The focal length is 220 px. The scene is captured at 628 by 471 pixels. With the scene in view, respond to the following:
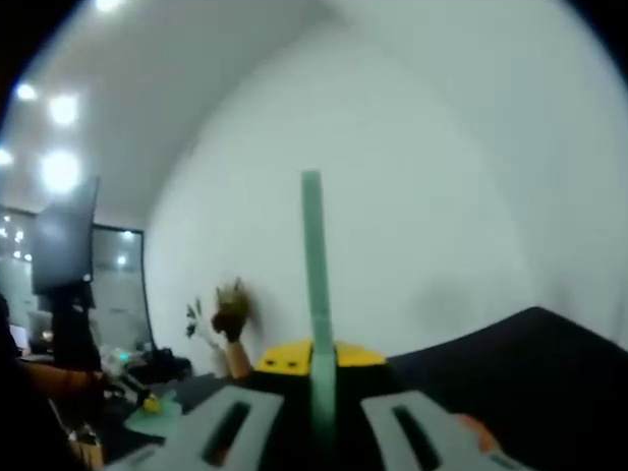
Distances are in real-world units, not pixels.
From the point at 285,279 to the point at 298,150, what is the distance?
46.4 centimetres

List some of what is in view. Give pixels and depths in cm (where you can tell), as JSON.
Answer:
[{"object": "green broom handle", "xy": [315, 278]}, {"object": "dark monitor", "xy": [63, 242]}, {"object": "vases", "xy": [237, 360], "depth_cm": 62.9}]

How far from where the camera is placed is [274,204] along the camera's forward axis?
2.546ft

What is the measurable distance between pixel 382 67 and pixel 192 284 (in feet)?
4.74

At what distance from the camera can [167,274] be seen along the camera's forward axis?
4.717 ft

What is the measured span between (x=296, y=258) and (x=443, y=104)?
0.68 meters

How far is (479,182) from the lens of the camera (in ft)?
1.32

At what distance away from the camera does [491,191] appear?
38.3 cm

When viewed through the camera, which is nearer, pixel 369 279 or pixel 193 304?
pixel 369 279

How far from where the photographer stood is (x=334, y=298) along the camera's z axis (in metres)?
0.60

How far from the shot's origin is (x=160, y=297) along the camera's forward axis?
1569 millimetres

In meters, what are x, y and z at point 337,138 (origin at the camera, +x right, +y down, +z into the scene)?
(0.074, -0.318, 0.650)

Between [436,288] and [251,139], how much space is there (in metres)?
0.96

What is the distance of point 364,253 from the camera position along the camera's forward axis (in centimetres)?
56.5

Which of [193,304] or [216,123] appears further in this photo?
[216,123]

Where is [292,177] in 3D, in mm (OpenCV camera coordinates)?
(-77, -206, 741)

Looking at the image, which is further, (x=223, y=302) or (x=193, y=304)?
(x=193, y=304)

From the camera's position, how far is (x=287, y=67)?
867 mm
